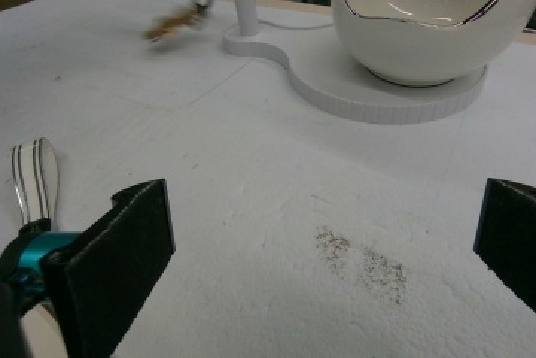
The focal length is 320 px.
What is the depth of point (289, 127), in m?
0.243
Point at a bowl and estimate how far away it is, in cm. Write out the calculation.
Location: (422, 41)
Edges: (343, 43), (509, 43)
Size in pixels = 509 - 343 = 166 px
True size ≈ 10.8 cm
Depth = focal length · true size / size in pixels = 320 · 10.8 / 166 = 20.8 cm
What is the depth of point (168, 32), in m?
0.368
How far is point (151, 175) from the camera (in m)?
0.216
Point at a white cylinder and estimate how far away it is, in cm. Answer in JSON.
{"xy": [247, 27], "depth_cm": 33.0}
